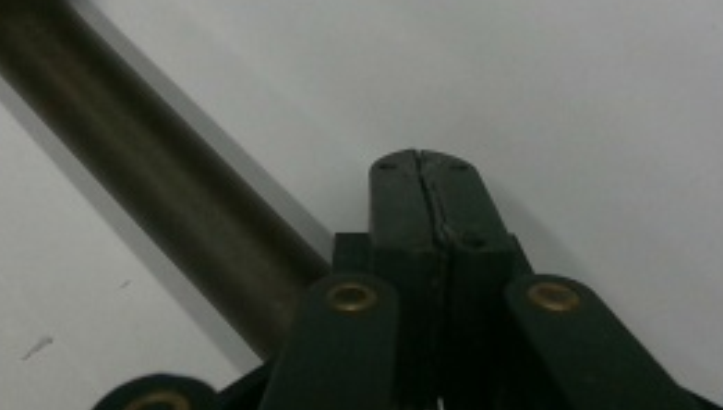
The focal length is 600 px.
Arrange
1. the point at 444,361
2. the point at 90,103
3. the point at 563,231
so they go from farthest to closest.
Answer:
1. the point at 563,231
2. the point at 90,103
3. the point at 444,361

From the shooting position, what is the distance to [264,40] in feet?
0.418

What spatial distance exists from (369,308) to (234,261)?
2.9 centimetres

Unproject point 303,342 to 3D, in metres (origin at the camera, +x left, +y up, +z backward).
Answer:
(0.006, -0.014, -0.062)

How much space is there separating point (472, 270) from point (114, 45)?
95 mm

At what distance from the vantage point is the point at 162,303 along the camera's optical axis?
0.118 m

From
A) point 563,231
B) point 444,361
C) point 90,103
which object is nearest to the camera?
point 444,361

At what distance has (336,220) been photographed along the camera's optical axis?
0.396 feet

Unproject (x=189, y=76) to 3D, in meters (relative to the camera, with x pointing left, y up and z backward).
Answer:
(0.036, 0.027, -0.126)

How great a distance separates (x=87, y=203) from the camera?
121 millimetres

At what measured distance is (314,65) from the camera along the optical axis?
127 mm

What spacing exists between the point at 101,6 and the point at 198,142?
56 mm

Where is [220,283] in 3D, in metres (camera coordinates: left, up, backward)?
(0.021, -0.011, -0.089)

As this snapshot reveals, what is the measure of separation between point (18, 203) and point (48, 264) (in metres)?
0.014

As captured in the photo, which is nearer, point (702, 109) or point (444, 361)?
point (444, 361)

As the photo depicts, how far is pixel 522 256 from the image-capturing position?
0.082 m

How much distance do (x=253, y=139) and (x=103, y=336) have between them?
4.7 cm

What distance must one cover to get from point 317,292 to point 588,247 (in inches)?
2.77

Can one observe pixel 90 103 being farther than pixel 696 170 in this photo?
No

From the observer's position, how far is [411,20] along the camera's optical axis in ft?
0.421

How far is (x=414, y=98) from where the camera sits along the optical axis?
0.125 m

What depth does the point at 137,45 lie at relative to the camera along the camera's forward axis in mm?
127
